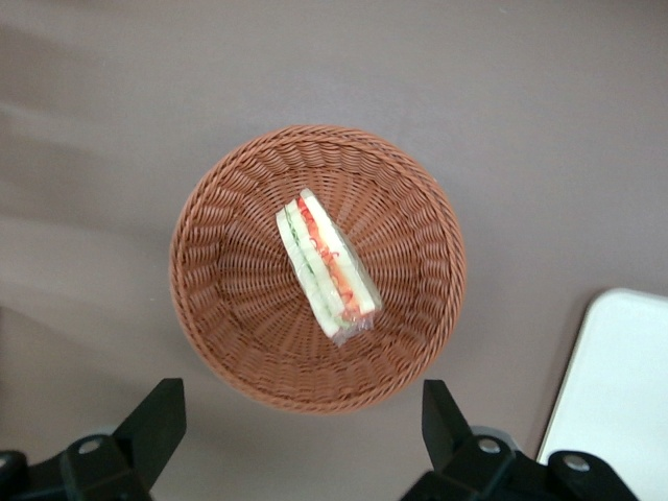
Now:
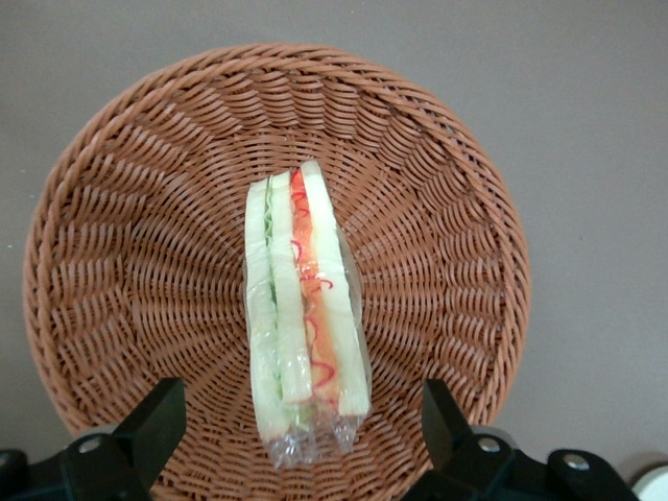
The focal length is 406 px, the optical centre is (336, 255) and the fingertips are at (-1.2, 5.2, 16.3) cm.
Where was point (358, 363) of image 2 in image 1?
[363, 287]
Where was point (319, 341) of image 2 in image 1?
[340, 283]
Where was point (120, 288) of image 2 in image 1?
[223, 300]
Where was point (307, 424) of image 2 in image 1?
[347, 323]
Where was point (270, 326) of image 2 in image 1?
[314, 285]
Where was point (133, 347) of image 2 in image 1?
[240, 331]
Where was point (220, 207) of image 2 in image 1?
[263, 233]
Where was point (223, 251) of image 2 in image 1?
[274, 257]
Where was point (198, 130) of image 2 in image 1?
[235, 195]
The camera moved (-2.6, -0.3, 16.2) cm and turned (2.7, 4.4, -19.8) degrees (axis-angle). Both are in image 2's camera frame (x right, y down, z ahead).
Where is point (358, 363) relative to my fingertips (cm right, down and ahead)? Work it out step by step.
In image 1: (363, 287)
Lens distortion: small
With the camera's turn undone = (363, 287) rotated by (-2.7, -4.4, 19.8) degrees = (317, 308)
Parallax in y = 308 - 363 = -55 px
Pixels from centre = 308 - 255 = 53 px
Depth = (focal length * move down - pixels from centre * move ahead) / parallax = (406 * (-0.3) - 53 * 16.2) / (-55) = (-121.8 - 858.6) / (-55) = -980.4 / (-55) = 17.8 cm
Right of the camera = (x - centre x) * depth / focal length = (358 - 336) * 17.8 / 406 = 1.0 cm
Down from the camera = (y - centre y) * depth / focal length = (363 - 255) * 17.8 / 406 = 4.7 cm
From the fingertips = (right, down, depth) - fingertips = (1.0, 4.7, 17.8) - (-1.2, 5.2, 16.3) = (2.2, -0.5, 1.5) cm
Is that point where the fingertips would close? no
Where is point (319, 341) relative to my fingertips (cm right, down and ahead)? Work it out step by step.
In image 1: (340, 283)
Lens distortion: small
With the camera's turn undone = (340, 283) rotated by (-2.7, -4.4, 19.8) degrees = (296, 296)
Parallax in y = 296 - 341 = -45 px
Pixels from centre = 296 - 255 = 41 px
Depth = (focal length * move down - pixels from centre * move ahead) / parallax = (406 * (-0.3) - 41 * 16.2) / (-45) = (-121.8 - 664.2) / (-45) = -786 / (-45) = 17.5 cm
Right of the camera = (x - centre x) * depth / focal length = (319 - 336) * 17.5 / 406 = -0.7 cm
Down from the camera = (y - centre y) * depth / focal length = (341 - 255) * 17.5 / 406 = 3.7 cm
From the fingertips = (right, down, depth) - fingertips = (-0.7, 3.7, 17.5) - (-1.2, 5.2, 16.3) = (0.5, -1.5, 1.2) cm
Is that point where the fingertips would close? maybe
